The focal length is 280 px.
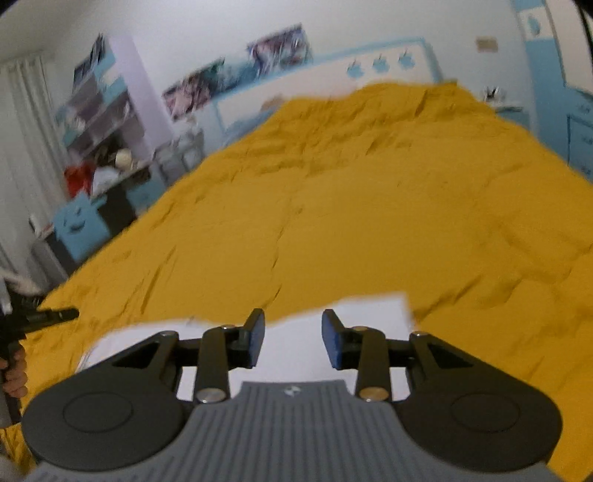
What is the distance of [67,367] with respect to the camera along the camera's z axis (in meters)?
0.343

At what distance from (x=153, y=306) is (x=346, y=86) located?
1601 mm

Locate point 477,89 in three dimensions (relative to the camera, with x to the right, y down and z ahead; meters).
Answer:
(1.152, -0.986, 1.231)

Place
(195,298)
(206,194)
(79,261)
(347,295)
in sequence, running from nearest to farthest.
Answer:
(347,295), (195,298), (206,194), (79,261)

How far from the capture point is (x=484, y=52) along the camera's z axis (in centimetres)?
107.6

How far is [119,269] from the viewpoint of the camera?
670 millimetres

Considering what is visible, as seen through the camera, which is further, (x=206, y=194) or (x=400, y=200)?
(x=206, y=194)

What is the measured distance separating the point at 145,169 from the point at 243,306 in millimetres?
1903

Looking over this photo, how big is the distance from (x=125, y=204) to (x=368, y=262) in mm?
2299

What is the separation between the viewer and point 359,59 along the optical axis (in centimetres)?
135.4

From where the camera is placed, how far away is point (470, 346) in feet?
0.658

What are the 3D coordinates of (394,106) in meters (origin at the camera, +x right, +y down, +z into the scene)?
(0.435, -0.610, 1.026)

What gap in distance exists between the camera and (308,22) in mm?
1306

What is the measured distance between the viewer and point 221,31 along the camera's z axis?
144.0 centimetres

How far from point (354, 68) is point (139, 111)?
1.578 m

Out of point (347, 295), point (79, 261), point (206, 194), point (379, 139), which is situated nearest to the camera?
point (347, 295)

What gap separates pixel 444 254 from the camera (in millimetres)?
312

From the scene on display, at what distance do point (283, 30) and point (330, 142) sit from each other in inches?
41.09

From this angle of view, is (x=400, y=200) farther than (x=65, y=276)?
No

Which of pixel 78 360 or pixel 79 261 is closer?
pixel 78 360

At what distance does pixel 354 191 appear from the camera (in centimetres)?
56.2

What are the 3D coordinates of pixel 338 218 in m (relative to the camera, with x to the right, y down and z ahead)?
(0.081, -0.052, 0.486)

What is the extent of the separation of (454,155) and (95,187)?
251.8 centimetres
